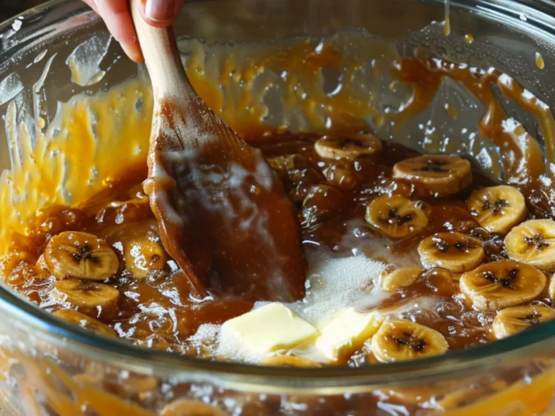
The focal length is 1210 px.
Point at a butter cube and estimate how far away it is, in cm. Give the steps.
Position in the image: (269, 328)
Endpoints: (222, 328), (317, 330)
Size in pixels = √((317 − 222)² + (330 − 328)²) = 95 px
Actual size ≈ 3.3 cm
Depth = focal length × actual size / size in pixels = 1210 × 3.3 / 95 = 42.0 cm
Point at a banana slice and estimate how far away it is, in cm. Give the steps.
Position in the image: (502, 284)
Endpoints: (460, 288), (545, 280)
Size in pixels = √((545 − 460)² + (288 − 280)²) = 85 px
Actual size ≈ 3.1 cm
Depth = focal length × actual size / size in pixels = 1210 × 3.1 / 85 = 44.1 cm
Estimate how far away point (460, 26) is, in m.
0.502
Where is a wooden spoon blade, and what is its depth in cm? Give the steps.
Position in the image: (222, 206)
Endpoints: (159, 101), (278, 300)
Size in pixels = √((278 − 159)² + (300 − 101)²) = 232 px
Actual size ≈ 8.6 cm
Depth = focal length × actual size / size in pixels = 1210 × 8.6 / 232 = 44.9 cm
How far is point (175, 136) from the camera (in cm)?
45.1
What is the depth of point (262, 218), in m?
0.455
